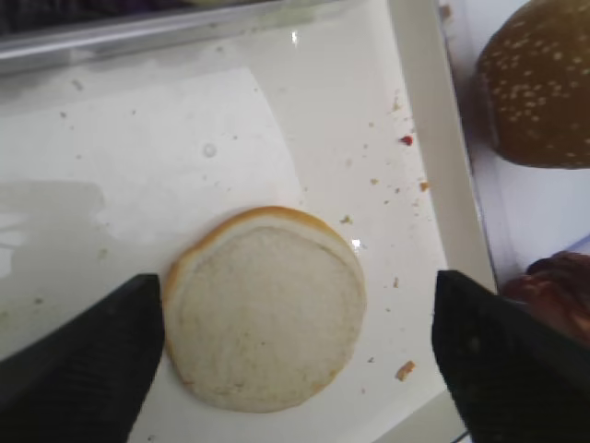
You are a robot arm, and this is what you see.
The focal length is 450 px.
Which is further into the scene, point [113, 112] or point [378, 49]? Answer in a sentence.
Depth comparison of point [113, 112] and point [378, 49]: the farther is point [378, 49].

Between point [441, 281] and point [127, 198], how much farther out is the latter? Answer in m. Answer in a sentence.
Seen from the camera, point [127, 198] lies further off than point [441, 281] by about 0.069 meters.

I want to know how far point [113, 112] is from point [441, 281]. Answer in m. Tell me briefly.
Point [113, 112] and point [441, 281] are 0.139 meters apart.

how far away is point [153, 164] from the camera in this shot
Answer in m. Answer in a sentence.
From the look of it, point [153, 164] is 0.188 meters from the camera.

How far is point [139, 83] from where the picture was taken? Answer in m. Tell me briefly.
Point [139, 83] is at a depth of 0.185 meters.

Less than 0.1 meters from the camera: is that where point [122, 240] is? (Y/N)
N

what's the real distance point [378, 49] to point [139, 83]
Answer in m. Tell me briefly.
As the crow flies, point [378, 49] to point [139, 83] is 0.123 meters.

How much is the distance from point [153, 164] to point [127, 198]? Answer in m. Answer in a sentence.
The direct distance between point [153, 164] and point [127, 198] works out to 0.017 meters.

